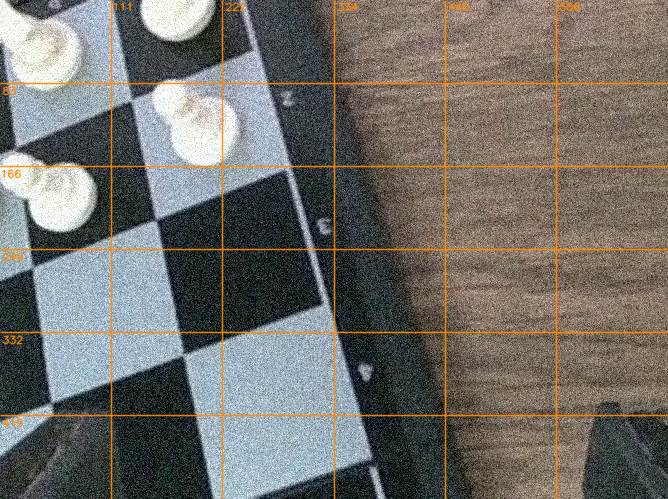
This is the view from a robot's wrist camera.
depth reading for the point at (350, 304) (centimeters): 20.3
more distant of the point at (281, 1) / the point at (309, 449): point at (281, 1)
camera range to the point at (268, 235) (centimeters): 21.2
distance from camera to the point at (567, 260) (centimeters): 20.9
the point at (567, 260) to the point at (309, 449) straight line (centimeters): 6.5
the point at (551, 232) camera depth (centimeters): 21.1
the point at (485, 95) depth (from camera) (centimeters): 22.4
